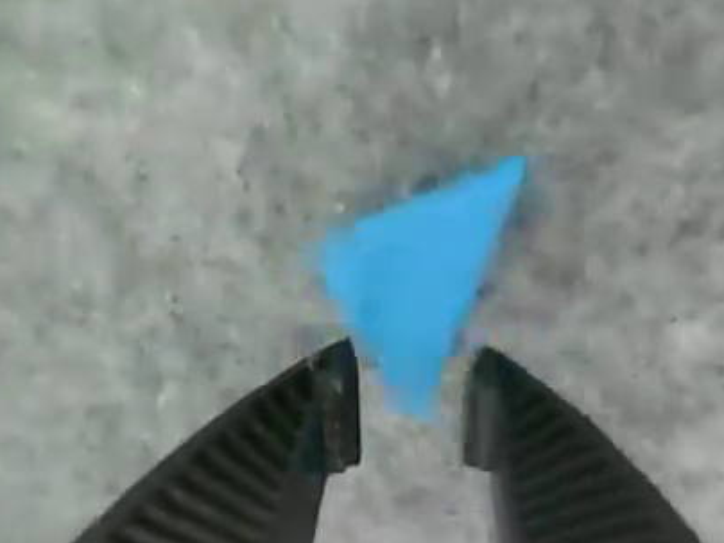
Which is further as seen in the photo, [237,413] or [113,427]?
[113,427]

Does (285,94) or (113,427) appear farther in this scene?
(113,427)

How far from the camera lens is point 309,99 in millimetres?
121

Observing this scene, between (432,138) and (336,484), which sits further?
(336,484)

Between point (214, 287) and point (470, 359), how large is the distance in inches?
1.75

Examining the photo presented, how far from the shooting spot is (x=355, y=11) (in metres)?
0.115

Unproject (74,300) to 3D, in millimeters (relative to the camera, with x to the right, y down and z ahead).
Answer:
(-47, 5, 137)

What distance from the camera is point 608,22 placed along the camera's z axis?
0.114 m

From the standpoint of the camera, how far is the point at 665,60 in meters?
0.115

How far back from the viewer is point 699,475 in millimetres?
145

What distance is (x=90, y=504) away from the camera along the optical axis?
0.508ft

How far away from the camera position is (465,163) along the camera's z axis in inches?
4.87

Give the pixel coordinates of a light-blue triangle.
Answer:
(423, 269)

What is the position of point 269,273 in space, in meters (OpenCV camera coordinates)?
(-0.015, 0.000, 0.133)

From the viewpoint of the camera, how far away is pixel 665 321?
0.436 feet

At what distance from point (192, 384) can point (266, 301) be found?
0.021 metres

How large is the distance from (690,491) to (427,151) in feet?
0.262

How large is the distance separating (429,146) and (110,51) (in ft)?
0.160
